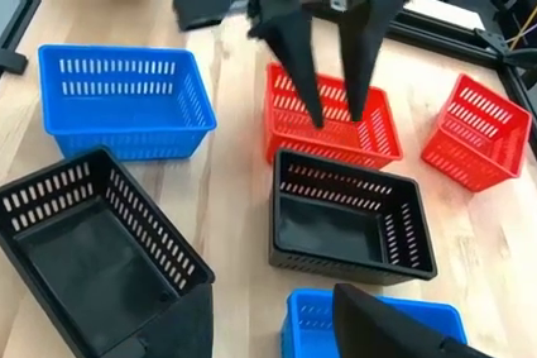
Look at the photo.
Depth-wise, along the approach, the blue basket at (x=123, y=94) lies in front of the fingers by 37.5 centimetres.
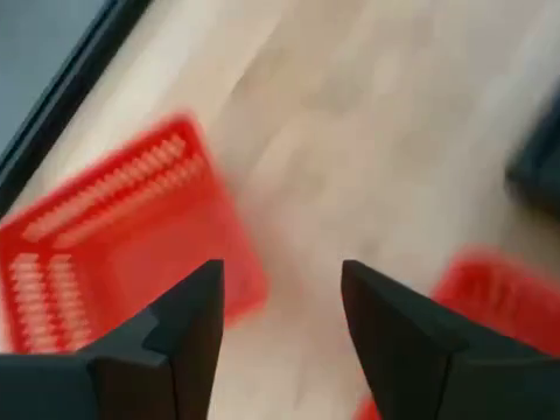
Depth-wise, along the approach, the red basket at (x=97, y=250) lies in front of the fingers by 15.5 centimetres.
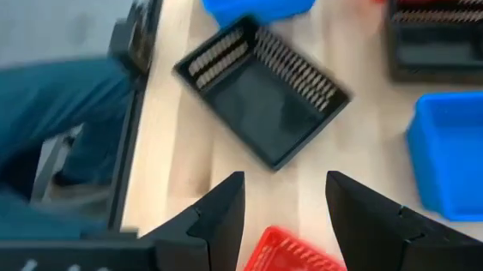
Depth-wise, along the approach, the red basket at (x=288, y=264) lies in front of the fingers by 10.9 centimetres.
